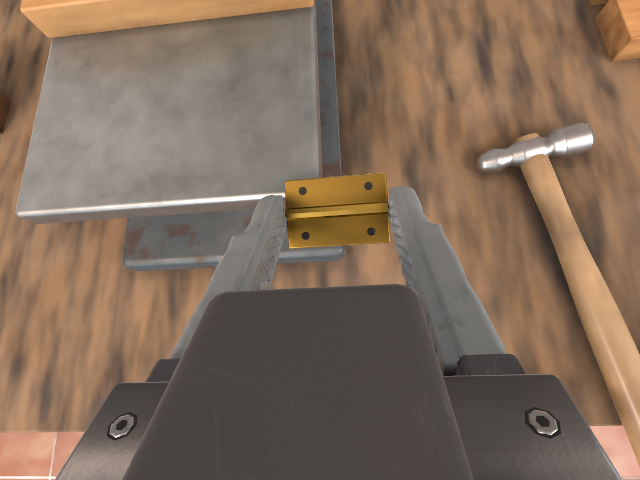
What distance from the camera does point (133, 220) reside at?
34.9 cm

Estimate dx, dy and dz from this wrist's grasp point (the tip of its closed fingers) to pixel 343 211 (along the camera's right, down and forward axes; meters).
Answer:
(0.003, 0.002, -0.002)

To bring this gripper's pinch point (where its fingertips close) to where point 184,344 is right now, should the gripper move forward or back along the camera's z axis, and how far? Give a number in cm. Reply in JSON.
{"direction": "back", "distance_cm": 8.0}

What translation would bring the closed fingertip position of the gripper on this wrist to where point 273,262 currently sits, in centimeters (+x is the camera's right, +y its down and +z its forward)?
(-2.6, 2.5, -2.9)

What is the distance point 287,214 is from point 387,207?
4.8 centimetres

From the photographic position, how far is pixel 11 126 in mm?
435

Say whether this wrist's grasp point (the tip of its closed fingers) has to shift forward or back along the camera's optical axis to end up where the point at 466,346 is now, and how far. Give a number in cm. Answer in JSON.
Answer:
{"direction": "back", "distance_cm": 9.0}

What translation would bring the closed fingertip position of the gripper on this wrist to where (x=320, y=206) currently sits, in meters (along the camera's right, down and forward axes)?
(-0.008, 0.000, 0.001)

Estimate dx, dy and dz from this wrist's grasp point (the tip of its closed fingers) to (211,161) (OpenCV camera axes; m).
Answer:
(-0.076, -0.033, 0.052)

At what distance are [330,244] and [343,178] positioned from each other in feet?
0.107

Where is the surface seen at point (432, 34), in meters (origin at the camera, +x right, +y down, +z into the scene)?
(0.131, -0.240, 0.407)

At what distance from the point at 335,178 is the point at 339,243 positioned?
0.032 meters

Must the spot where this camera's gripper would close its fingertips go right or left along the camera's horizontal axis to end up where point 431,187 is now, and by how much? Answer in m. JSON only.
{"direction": "right", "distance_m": 0.106}

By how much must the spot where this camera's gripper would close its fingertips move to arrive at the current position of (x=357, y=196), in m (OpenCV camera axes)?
(0.010, -0.005, 0.001)

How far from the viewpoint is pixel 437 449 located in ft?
0.099

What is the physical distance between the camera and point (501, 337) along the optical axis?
0.313 metres

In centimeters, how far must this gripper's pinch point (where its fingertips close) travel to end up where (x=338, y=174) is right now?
18.1

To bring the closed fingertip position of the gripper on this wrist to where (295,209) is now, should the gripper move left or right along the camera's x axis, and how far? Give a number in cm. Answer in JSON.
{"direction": "left", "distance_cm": 2.0}

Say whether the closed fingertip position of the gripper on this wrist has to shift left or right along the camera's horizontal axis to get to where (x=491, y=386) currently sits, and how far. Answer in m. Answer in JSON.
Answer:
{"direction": "right", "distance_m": 0.021}

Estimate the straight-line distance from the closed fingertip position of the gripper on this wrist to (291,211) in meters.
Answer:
0.022
